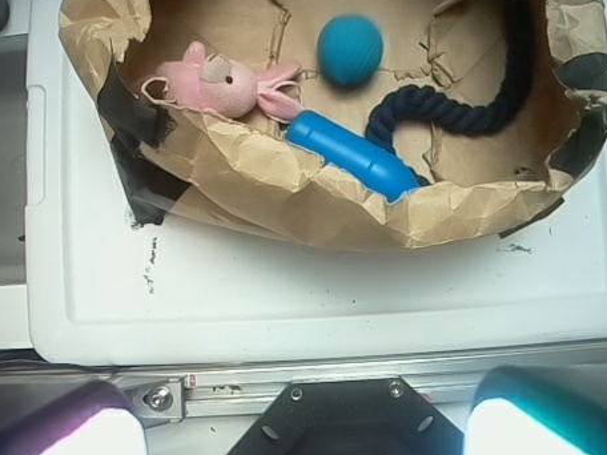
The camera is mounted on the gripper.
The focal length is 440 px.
- Estimate depth: point (120, 329).
a: 0.60 m b: 0.28 m c: 0.88 m d: 0.41 m
- b
- Let me know whether point (467, 153) is farther from the camera than 0.1 m.
a: Yes b: No
- a
- Can you estimate how far point (471, 88) is from point (120, 329)?
a: 0.61 m b: 0.28 m
- b
